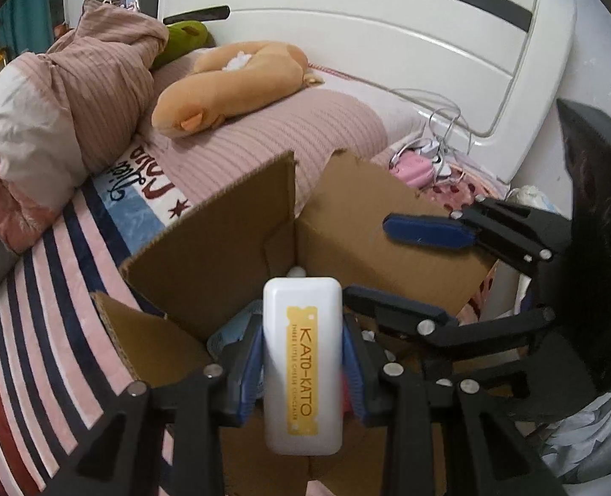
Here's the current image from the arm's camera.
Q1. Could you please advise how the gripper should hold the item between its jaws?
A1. Keep a gentle, even grip on both of its sides so that it doesn't slip or get crushed.

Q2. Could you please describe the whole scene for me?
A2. Black gripper jaws with blue pads are holding a white case with a yellow label above an open cardboard box. The box is in front of a bed with striped bedding, a bundled blanket and a tan plush toy. A white headboard stands behind, with some cables and a pink item near it.

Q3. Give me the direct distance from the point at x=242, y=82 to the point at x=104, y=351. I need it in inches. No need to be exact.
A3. Approximately 17 in.

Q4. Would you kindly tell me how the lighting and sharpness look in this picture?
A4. Rather dim indoor light, slightly soft and grainy.

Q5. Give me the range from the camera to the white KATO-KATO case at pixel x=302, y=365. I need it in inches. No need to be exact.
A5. Approximately 4 in.

